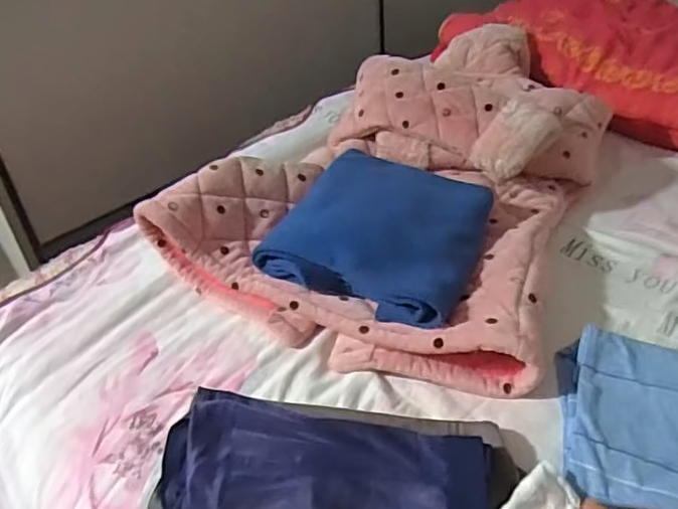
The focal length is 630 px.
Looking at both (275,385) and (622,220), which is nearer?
(275,385)

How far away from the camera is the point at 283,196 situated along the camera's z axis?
2.448ft

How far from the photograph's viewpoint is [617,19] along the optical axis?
1071 millimetres

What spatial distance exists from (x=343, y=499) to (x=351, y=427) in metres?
0.06

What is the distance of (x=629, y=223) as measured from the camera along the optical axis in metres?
0.79

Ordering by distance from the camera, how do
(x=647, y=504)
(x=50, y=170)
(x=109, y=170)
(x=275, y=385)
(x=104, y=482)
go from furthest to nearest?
(x=109, y=170), (x=50, y=170), (x=275, y=385), (x=104, y=482), (x=647, y=504)

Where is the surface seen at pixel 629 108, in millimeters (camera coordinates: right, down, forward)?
(427, -215, 923)

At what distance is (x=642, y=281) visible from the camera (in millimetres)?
696

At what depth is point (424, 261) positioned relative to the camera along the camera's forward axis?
24.47 inches

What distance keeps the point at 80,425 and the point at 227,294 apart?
198 millimetres

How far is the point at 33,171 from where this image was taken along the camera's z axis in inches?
40.41

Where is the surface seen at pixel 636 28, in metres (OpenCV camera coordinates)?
(0.488, -0.371, 1.030)

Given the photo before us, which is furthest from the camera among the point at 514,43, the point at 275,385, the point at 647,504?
the point at 514,43

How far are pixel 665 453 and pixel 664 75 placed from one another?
0.63m

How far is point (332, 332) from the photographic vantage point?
64.8 centimetres

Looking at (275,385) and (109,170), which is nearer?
(275,385)

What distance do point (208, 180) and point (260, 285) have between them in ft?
0.44

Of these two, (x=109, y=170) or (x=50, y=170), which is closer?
(x=50, y=170)

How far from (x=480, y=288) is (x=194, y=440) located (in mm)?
306

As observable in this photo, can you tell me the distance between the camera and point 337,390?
598 mm

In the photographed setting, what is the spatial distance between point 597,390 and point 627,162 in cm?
47.3

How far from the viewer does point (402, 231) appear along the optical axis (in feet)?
2.10

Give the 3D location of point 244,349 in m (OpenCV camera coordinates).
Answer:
(-0.097, 0.098, 0.647)
